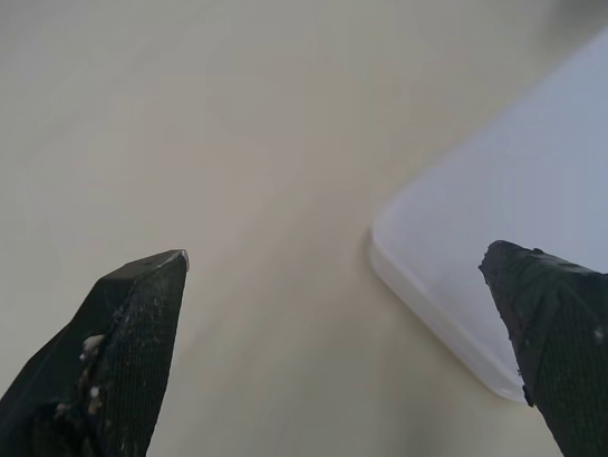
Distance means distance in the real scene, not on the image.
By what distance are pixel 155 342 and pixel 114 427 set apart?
1.8cm

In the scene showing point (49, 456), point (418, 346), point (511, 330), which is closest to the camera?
point (49, 456)

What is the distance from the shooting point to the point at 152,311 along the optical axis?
0.258 ft

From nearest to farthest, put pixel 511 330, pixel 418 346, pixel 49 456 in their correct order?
pixel 49 456 → pixel 511 330 → pixel 418 346

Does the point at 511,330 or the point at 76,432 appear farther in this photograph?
the point at 511,330

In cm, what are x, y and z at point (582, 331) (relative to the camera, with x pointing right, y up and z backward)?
(4.3, -1.6, -6.8)

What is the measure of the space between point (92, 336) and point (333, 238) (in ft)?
0.467

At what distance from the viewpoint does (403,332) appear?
0.571ft

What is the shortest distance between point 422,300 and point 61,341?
0.471ft

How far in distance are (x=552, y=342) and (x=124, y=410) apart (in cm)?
7.1

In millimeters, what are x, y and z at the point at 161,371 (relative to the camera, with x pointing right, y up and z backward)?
(-27, -27, -83)

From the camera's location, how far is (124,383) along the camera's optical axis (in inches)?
2.63

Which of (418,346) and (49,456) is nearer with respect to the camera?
(49,456)

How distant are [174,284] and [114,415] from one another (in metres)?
0.033

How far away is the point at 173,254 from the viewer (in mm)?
96

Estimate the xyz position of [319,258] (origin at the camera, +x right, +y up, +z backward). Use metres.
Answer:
(0.007, -0.013, -0.195)

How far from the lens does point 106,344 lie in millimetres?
63

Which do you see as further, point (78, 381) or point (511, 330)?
point (511, 330)

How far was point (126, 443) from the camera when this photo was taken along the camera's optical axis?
0.220 feet

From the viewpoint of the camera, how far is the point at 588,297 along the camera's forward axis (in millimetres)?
69

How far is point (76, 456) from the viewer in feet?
0.189

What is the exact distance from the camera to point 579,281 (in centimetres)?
7.3
